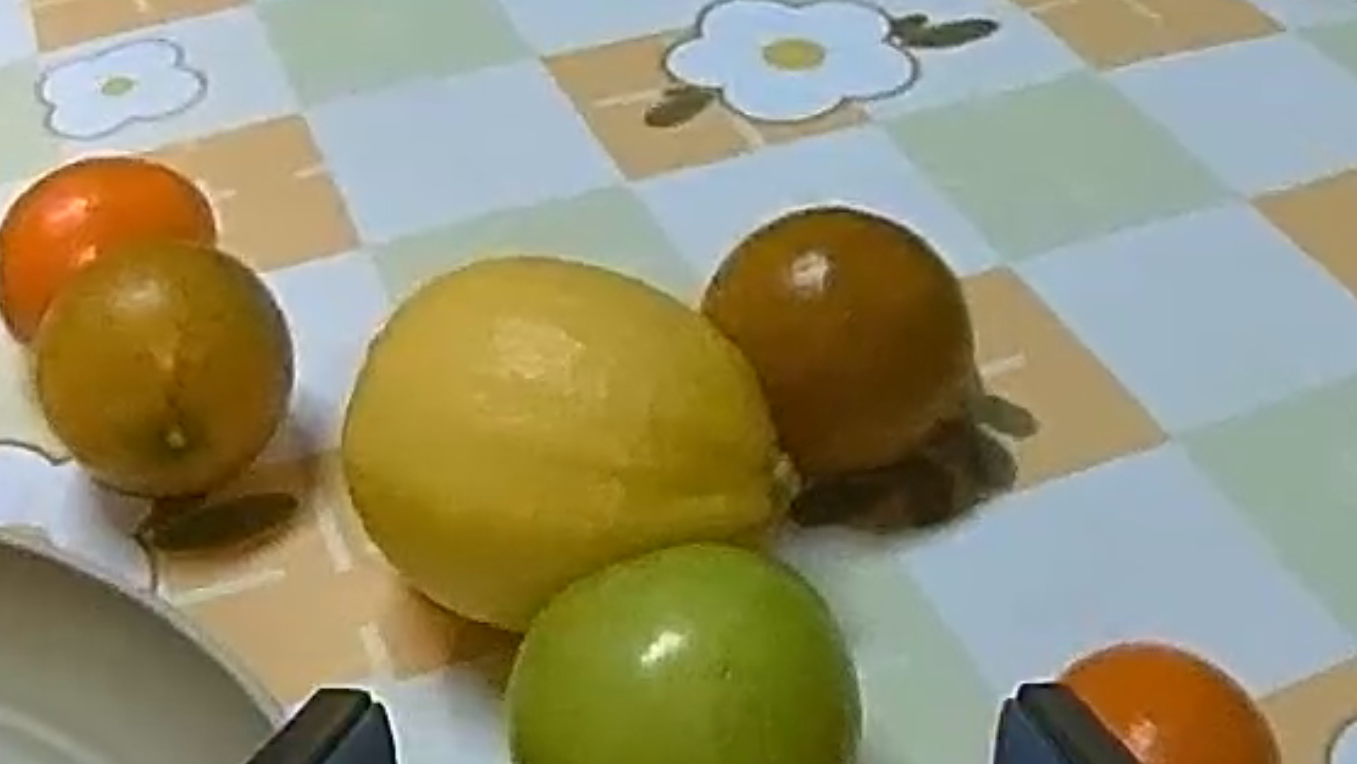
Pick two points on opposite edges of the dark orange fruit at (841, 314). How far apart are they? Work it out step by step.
Real size ≈ 4.3 cm
Opposite edges: (785, 215), (919, 450)
Size in the image = √((919 - 785)² + (450 - 215)²) = 271 px
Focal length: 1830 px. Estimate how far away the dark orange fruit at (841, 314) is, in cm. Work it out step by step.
Depth = focal length × real size / size in the image = 1830 × 4.3 / 271 = 29.0 cm
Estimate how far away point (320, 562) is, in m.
0.293
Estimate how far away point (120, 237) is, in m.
0.315
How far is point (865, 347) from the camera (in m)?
0.281
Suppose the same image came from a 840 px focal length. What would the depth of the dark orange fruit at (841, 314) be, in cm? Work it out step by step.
Depth = focal length × real size / size in the image = 840 × 4.3 / 271 = 13.3 cm
